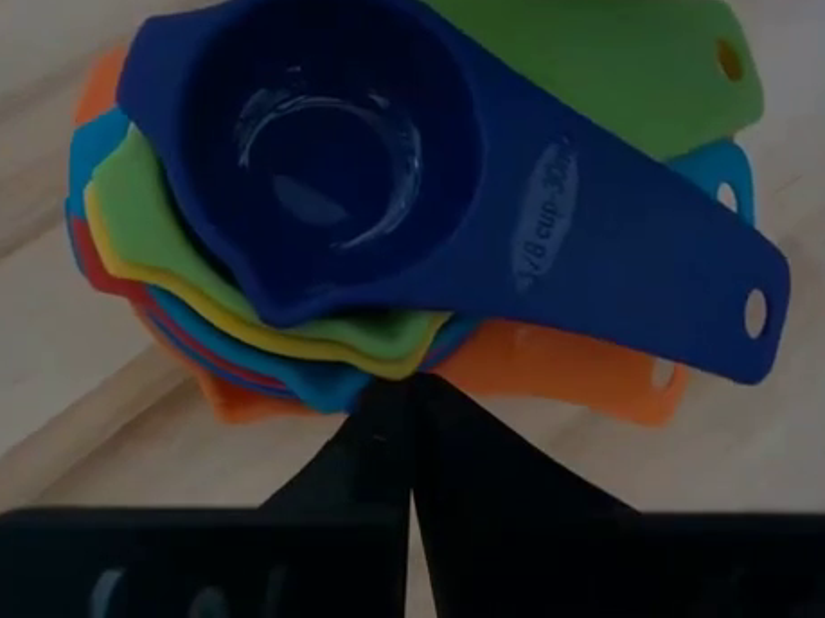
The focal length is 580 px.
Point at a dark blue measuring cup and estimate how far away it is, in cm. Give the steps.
Location: (390, 178)
Endpoints: (143, 130), (705, 197)
Apparent span = √((705 − 143)² + (197 − 130)²) = 566 px
Actual span ≈ 9.4 cm
Depth = focal length × actual span ÷ apparent span = 580 × 9.4 ÷ 566 = 9.6 cm
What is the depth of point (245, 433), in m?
0.167
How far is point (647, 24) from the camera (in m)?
0.107
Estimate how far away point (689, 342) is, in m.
0.103
